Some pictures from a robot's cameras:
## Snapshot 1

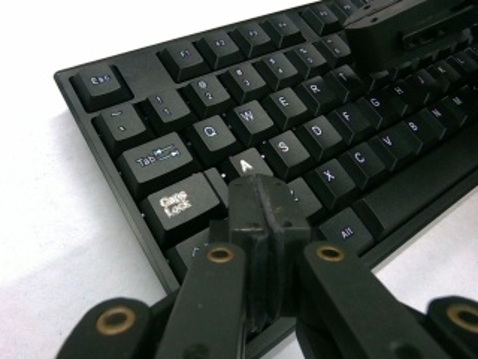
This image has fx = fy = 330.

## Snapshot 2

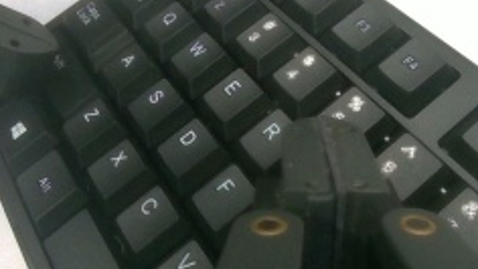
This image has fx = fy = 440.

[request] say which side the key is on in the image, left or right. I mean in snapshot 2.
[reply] left
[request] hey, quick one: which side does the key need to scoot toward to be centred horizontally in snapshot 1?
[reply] right
